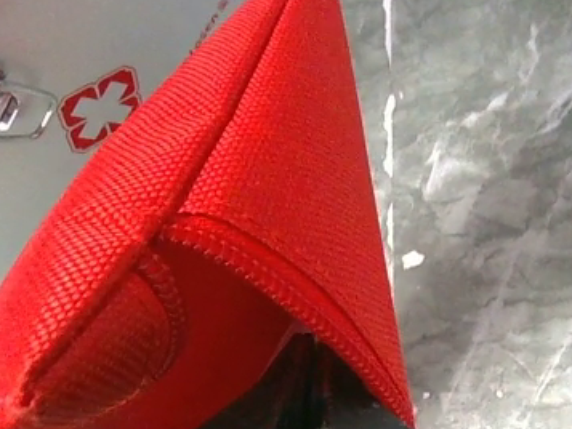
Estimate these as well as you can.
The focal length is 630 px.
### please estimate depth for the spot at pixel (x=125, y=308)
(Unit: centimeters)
About 9.3cm.

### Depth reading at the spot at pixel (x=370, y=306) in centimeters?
About 12.2cm.

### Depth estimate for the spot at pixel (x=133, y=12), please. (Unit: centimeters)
About 22.8cm.

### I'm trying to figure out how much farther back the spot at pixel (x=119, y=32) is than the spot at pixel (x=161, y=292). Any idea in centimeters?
About 13.3cm.

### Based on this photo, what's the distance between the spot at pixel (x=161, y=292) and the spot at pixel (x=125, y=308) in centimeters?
About 0.7cm.

